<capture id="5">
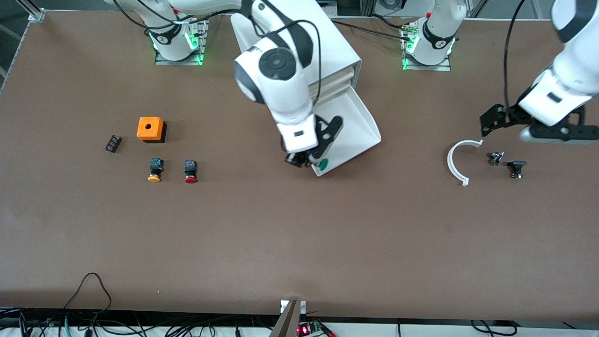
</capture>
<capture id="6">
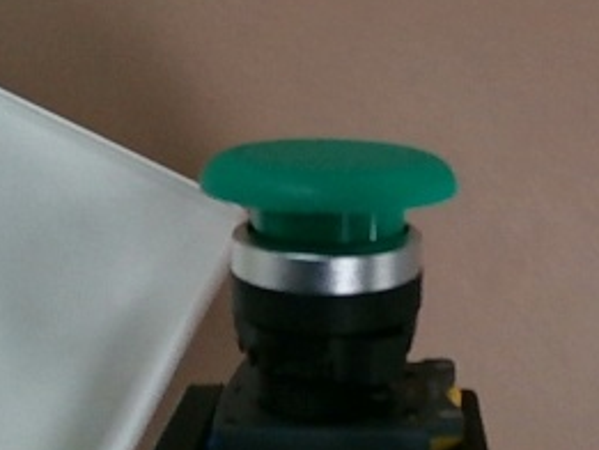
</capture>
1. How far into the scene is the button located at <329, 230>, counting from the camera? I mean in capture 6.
It's roughly 133 millimeters from the lens.
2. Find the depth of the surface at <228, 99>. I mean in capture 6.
Somewhere near 387 millimeters.
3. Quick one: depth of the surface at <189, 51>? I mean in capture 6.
About 385 millimeters from the camera.
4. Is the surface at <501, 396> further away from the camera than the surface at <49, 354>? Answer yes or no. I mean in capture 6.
Yes.
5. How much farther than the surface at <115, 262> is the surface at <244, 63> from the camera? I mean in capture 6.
The gap is 56 millimeters.
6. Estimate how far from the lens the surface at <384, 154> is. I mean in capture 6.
I'd estimate 139 millimeters.
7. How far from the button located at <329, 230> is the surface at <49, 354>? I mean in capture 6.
That's roughly 224 millimeters.
